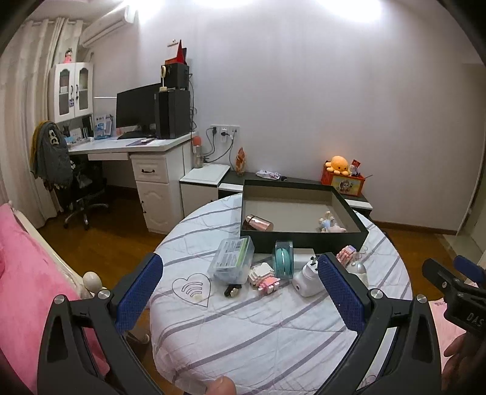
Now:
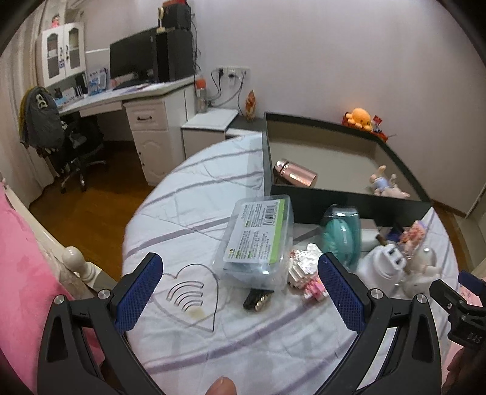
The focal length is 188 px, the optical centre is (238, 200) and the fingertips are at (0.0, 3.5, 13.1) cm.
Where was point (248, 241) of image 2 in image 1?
[226, 258]
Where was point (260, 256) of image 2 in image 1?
[231, 265]
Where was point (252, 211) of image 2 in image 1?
[229, 245]
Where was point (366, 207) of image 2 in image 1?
[308, 241]
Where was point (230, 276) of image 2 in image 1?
[217, 278]
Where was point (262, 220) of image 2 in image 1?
[234, 248]
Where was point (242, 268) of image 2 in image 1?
[224, 274]
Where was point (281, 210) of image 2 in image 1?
[244, 243]
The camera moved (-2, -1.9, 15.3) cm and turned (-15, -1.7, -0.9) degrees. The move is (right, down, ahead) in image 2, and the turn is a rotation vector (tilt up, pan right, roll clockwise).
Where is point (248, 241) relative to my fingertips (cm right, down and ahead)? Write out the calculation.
In image 1: (226, 258)
Lens distortion: too large to triangulate
Estimated depth: about 15.3 cm
Right of the camera = (x - centre x) * depth / focal length = (248 - 238) * 15.3 / 188 = 0.8 cm
Down from the camera = (y - centre y) * depth / focal length = (241 - 200) * 15.3 / 188 = 3.3 cm
From the fingertips = (right, down, depth) - fingertips = (0.8, 3.3, 15.3) - (0.0, 3.5, 13.1) = (0.8, -0.2, 2.2) cm
Is that point where the fingertips would close? no
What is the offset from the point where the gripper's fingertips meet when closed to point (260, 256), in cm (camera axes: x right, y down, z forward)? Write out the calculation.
In image 1: (231, 265)
Lens distortion: too large to triangulate
Estimated depth: about 13.8 cm
Right of the camera: about 1.6 cm
Down from the camera: about 4.3 cm
From the fingertips = (right, down, depth) - fingertips = (1.6, 4.3, 13.8) - (0.0, 3.5, 13.1) = (1.6, 0.8, 0.7) cm
Is that point where the fingertips would close? maybe
